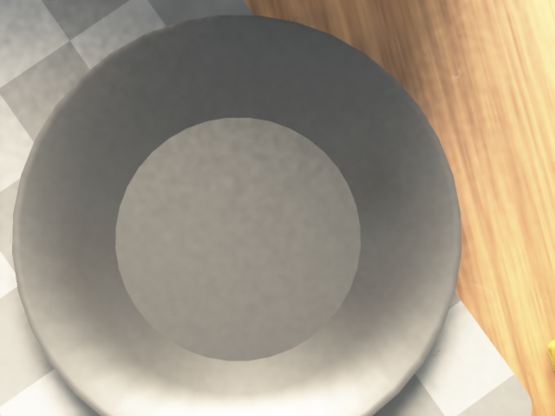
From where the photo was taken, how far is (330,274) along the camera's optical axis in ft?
1.637

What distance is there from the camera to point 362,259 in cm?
49.9

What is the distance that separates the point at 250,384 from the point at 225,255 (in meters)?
0.049

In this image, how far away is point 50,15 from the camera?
1.691 ft

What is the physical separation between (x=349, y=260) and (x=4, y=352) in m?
0.133

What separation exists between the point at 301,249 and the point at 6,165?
4.57 inches

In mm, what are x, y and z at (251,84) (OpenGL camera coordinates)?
(-10, 46, -502)

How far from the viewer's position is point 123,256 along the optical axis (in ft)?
1.637

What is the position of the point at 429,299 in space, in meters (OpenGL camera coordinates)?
(0.055, -0.033, -0.484)

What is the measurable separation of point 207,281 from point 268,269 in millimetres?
23

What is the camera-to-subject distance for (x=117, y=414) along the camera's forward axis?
1.562 feet

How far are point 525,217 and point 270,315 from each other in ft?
0.342

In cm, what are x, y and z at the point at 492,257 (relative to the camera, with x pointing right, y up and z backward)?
(8.1, -1.9, -50.6)

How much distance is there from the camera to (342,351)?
49.0 centimetres

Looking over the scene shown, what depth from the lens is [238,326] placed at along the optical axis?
496mm

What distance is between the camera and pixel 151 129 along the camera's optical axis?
0.502m

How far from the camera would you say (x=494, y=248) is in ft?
1.663

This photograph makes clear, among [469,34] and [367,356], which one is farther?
[469,34]
